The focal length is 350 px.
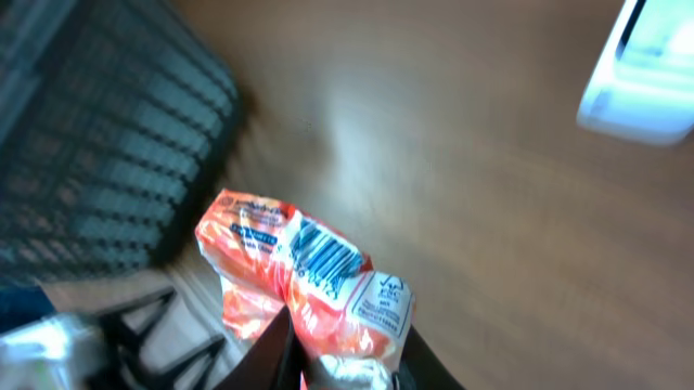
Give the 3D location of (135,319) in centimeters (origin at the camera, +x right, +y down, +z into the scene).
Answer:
(-22.9, 13.8, 38.3)

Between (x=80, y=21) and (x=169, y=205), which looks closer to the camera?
(x=80, y=21)

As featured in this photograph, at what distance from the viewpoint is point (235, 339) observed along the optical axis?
44.5 cm

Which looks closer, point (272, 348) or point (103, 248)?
point (272, 348)

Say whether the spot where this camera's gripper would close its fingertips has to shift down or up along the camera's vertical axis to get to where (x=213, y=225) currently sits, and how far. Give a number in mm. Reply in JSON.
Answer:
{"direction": "up", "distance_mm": 25}

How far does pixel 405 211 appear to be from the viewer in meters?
0.414

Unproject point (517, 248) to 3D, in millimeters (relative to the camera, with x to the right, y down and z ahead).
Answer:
(179, 57, 361)

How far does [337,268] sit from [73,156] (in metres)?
0.393

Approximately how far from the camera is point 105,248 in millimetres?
441

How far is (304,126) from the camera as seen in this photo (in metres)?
0.500

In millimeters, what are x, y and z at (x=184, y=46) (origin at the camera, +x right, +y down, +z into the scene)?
(-189, -176, 416)

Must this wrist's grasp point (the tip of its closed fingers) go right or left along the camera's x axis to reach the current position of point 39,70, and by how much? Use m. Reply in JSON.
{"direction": "left", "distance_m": 0.262}

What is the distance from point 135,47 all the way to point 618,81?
18.53 inches

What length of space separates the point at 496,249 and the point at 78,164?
44.7 centimetres

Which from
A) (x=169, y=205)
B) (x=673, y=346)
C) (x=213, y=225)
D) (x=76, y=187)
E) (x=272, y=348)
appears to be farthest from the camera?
(x=169, y=205)

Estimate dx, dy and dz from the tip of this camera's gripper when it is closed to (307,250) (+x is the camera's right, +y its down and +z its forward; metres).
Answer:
(-0.009, -0.021, -0.007)

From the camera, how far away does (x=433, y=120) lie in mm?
431

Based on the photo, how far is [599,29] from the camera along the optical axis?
387 millimetres

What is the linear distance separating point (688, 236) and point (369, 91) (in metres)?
0.365

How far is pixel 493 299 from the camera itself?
0.356 meters

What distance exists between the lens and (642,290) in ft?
1.032

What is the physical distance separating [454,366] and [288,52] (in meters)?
0.485

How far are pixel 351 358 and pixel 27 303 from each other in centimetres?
78.3

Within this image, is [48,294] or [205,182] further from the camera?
[48,294]

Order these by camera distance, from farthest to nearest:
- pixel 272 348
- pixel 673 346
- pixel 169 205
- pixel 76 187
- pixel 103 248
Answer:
1. pixel 169 205
2. pixel 103 248
3. pixel 76 187
4. pixel 673 346
5. pixel 272 348

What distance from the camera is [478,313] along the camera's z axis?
1.173 feet

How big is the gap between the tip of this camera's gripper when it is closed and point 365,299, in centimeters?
2.3
